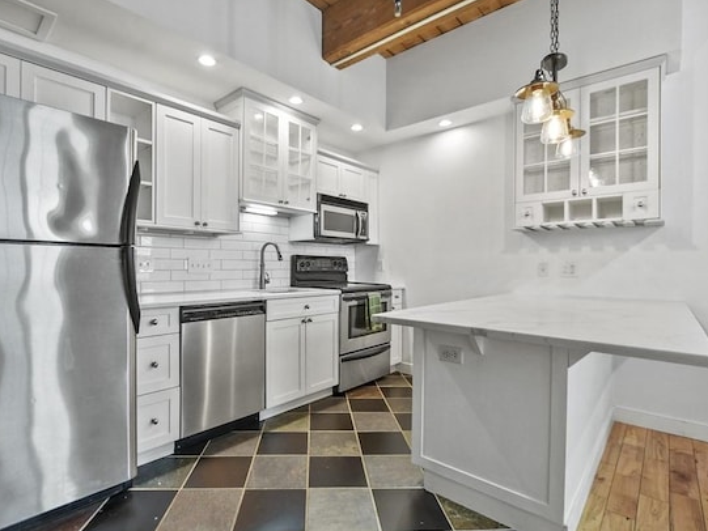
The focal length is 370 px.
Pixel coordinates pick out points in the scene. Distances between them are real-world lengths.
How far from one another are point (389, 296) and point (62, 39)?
3062 mm

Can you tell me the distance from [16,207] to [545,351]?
83.2 inches

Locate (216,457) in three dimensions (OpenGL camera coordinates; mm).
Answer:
(-797, -1106, -2109)

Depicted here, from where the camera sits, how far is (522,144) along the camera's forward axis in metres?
2.99

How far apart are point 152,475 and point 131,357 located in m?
0.70

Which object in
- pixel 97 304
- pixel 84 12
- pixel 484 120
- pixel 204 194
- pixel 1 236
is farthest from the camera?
pixel 484 120

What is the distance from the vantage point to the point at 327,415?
276 centimetres

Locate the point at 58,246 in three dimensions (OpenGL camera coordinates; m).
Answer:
(-1.22, 0.08, -1.46)

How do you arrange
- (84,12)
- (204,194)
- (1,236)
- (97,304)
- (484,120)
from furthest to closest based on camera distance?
1. (484,120)
2. (204,194)
3. (84,12)
4. (97,304)
5. (1,236)

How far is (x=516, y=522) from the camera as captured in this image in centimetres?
159

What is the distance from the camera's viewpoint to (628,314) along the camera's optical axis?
74.0 inches

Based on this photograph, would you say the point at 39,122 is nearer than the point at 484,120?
Yes

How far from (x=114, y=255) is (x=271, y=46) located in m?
1.85

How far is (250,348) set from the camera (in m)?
2.45

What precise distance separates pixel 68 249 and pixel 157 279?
43.3 inches

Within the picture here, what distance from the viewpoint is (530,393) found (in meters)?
1.52

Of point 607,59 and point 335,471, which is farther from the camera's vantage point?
point 607,59

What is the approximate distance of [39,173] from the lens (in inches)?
56.0

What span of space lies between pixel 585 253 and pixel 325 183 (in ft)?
7.25

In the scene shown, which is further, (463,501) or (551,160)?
(551,160)

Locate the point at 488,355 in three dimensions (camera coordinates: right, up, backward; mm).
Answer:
(564, -380, -1625)

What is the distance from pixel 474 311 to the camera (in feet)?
6.25

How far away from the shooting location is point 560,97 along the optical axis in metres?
1.88
